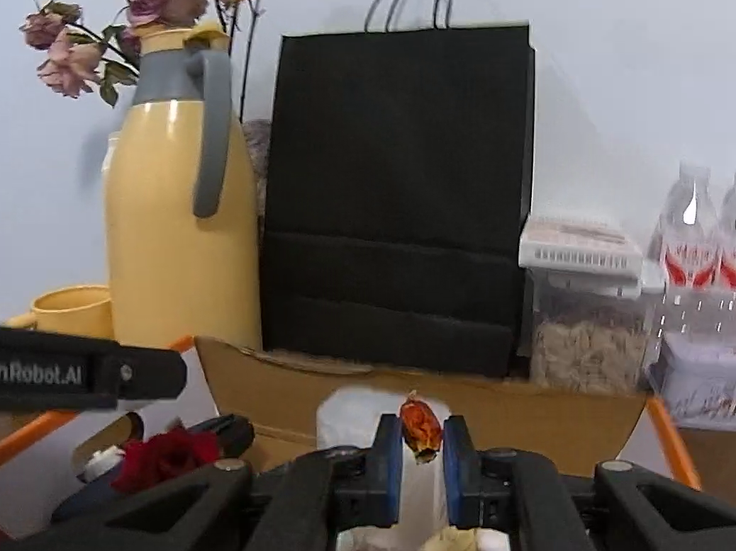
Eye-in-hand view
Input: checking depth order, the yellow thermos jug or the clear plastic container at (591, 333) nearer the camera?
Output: yellow thermos jug
